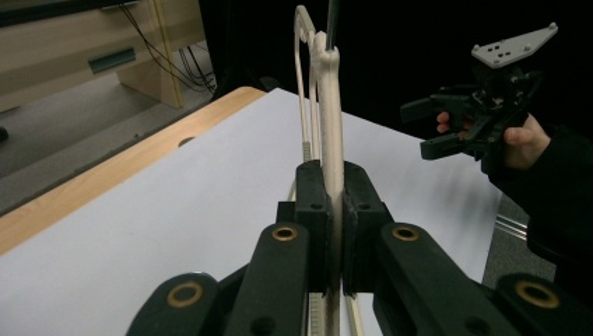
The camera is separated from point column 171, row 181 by 19 in.
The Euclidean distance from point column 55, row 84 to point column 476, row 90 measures 59 in.
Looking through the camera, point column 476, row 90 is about 14 in away.
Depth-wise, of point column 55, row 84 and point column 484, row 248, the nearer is point column 484, row 248.
